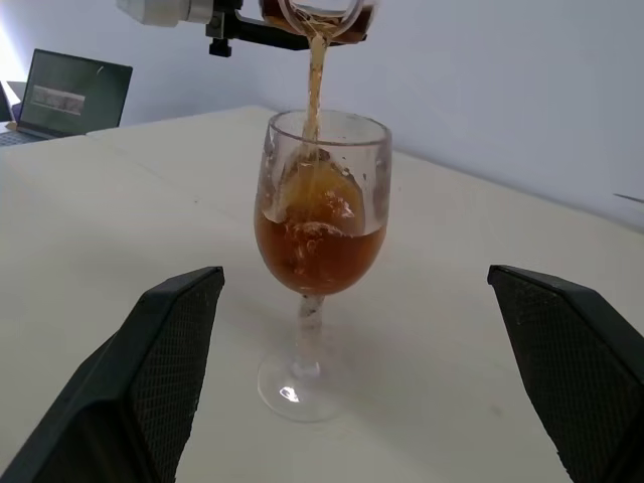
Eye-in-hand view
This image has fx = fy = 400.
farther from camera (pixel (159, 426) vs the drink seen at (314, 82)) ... the drink seen at (314, 82)
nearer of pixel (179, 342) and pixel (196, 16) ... pixel (179, 342)
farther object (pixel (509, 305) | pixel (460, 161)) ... pixel (460, 161)
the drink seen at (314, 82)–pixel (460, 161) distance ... 517 millimetres
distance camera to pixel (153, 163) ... 570 millimetres
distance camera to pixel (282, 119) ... 187 millimetres
